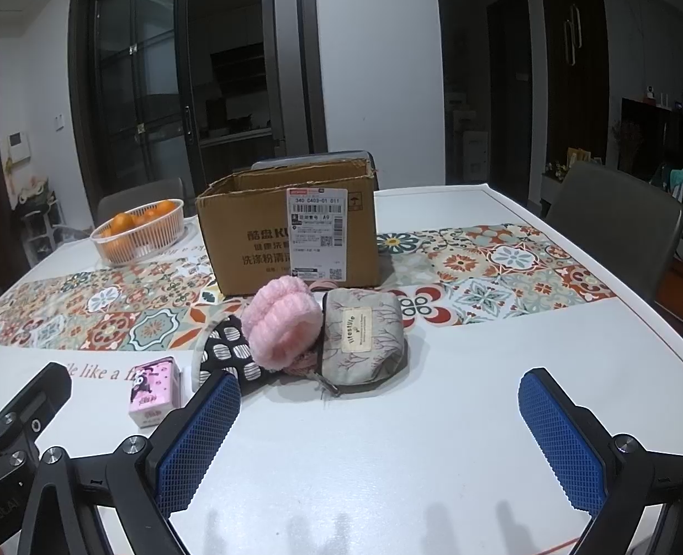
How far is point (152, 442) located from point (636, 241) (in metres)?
0.643

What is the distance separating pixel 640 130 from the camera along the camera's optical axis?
5.832ft

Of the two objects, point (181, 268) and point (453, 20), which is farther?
point (453, 20)

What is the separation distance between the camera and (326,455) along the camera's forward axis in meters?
0.249

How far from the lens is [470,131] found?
3.261m

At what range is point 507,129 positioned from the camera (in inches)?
115.12

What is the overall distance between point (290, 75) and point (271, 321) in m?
1.680

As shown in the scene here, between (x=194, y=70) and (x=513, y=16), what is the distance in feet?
11.106

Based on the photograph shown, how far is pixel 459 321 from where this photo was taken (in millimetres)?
377

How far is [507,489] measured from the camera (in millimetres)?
194

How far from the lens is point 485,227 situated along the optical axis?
1.976 feet

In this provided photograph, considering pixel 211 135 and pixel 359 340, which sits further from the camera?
pixel 211 135

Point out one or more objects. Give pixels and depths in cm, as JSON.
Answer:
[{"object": "box", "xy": [291, 234], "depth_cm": 42.6}, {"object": "headband", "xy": [281, 327], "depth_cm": 28.8}]

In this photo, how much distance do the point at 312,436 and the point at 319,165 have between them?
403 mm

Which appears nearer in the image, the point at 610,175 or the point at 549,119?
the point at 610,175

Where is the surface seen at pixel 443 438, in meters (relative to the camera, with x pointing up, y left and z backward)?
(-0.133, -0.080, -0.248)

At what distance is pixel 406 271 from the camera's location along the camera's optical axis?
489mm

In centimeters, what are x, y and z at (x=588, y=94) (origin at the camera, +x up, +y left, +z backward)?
(150.5, -196.9, -192.6)
